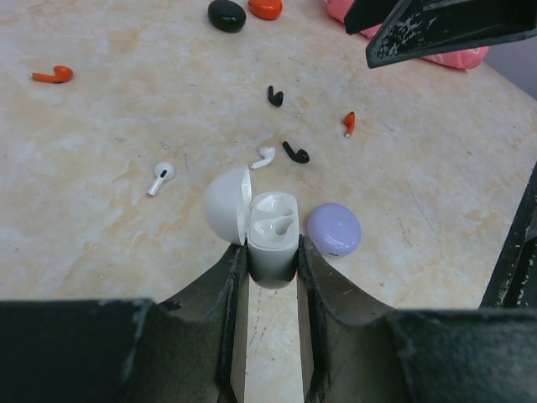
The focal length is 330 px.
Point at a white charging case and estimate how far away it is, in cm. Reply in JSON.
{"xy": [265, 220], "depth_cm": 13.0}
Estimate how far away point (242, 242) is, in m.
0.124
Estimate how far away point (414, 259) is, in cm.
31.4
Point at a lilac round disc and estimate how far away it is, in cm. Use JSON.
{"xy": [334, 230], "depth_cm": 28.0}
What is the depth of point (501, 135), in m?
0.485
